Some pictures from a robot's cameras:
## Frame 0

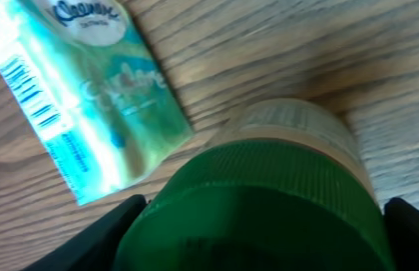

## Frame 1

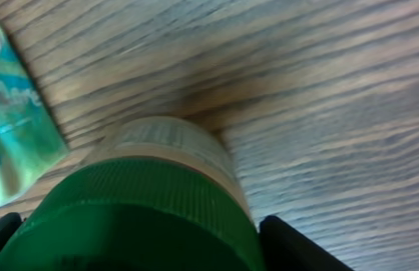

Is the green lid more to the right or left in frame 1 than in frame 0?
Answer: left
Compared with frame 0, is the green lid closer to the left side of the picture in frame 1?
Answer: yes
